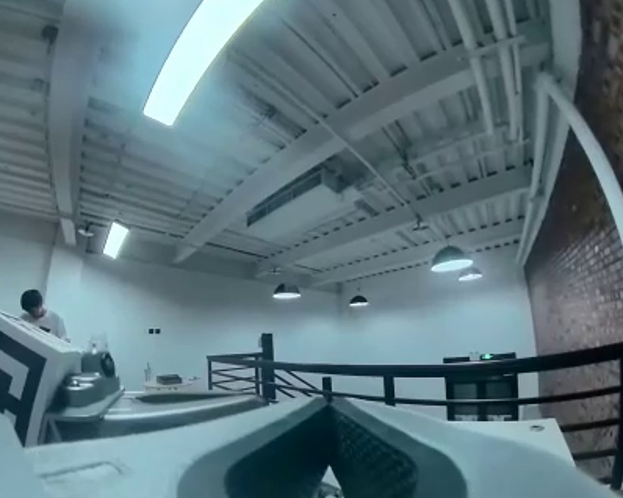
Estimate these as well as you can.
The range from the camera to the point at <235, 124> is 198.9 cm.
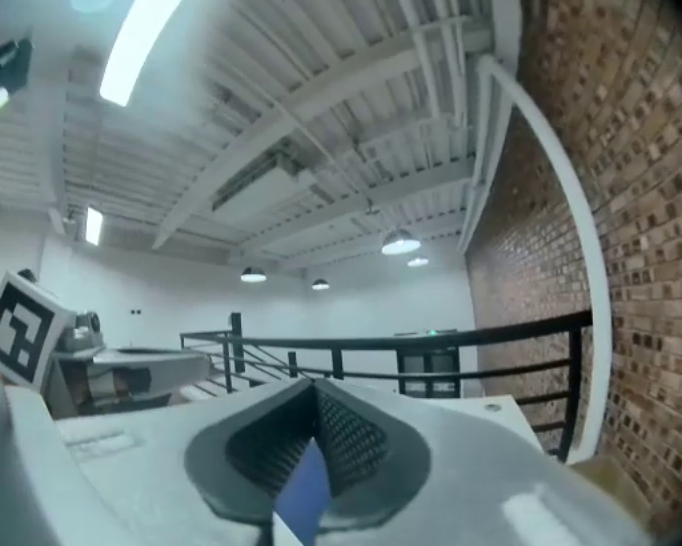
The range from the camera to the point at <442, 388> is 542.9 cm.
